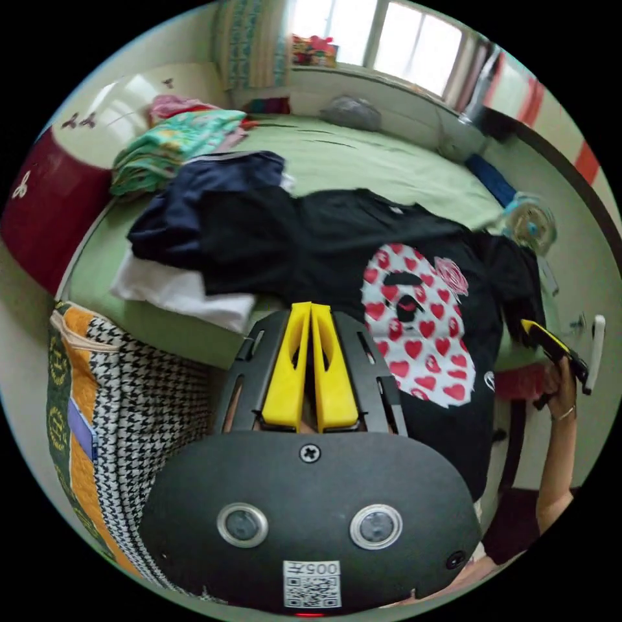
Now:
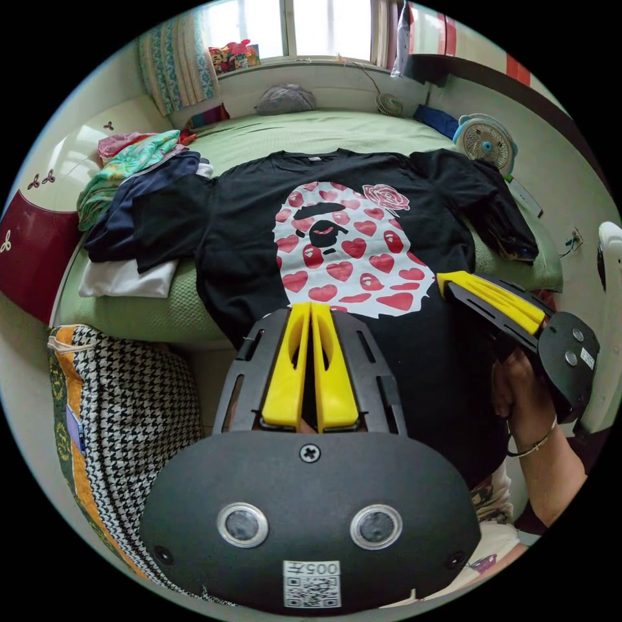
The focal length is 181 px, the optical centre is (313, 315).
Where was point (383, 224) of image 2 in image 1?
[449, 309]
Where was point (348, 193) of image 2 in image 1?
[425, 265]
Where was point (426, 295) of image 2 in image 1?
[472, 389]
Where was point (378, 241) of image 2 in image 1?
[443, 325]
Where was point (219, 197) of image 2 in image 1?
[307, 228]
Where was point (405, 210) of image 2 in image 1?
[465, 296]
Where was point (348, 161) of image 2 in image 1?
[425, 224]
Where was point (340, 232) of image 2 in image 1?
[418, 310]
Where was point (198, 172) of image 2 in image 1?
[282, 185]
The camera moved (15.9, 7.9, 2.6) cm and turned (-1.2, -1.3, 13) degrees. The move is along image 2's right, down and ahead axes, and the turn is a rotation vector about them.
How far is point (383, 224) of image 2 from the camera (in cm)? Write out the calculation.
In image 1: (449, 309)
Lens distortion: too large to triangulate
Estimated depth ≈ 29.1 cm
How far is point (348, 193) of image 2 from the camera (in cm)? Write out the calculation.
In image 1: (425, 265)
Lens distortion: too large to triangulate
Estimated depth ≈ 33.2 cm
